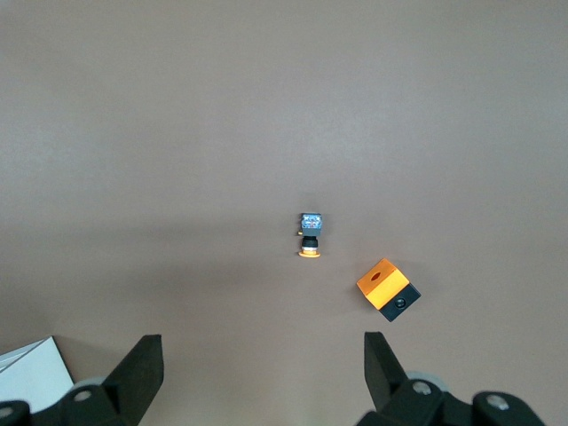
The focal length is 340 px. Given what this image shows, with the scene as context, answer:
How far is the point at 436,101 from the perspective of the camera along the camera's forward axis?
609 millimetres

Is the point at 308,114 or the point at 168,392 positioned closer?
the point at 308,114

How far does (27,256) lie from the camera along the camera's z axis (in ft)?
2.060

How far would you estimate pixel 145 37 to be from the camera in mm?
586

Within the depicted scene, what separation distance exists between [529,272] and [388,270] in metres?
0.298

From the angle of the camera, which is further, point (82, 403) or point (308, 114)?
point (308, 114)

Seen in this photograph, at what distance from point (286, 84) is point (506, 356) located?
675 millimetres

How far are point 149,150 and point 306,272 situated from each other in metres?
0.362

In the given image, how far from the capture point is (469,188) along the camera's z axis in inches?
24.81

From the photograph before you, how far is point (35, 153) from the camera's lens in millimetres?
606

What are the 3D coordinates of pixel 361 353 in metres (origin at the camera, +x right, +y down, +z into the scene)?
(0.148, 0.272, 0.668)

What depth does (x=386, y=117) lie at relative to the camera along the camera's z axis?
24.05 inches

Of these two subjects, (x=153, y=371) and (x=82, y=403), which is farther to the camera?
(x=153, y=371)

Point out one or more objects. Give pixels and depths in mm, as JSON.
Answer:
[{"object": "yellow-capped button", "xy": [310, 236], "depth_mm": 617}]

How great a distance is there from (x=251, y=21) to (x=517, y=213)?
1.954 feet

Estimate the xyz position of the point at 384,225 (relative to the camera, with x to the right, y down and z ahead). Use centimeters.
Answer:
(18.3, 2.1, 63.7)

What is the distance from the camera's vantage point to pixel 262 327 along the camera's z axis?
657 mm

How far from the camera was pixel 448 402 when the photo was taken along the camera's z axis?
102 mm
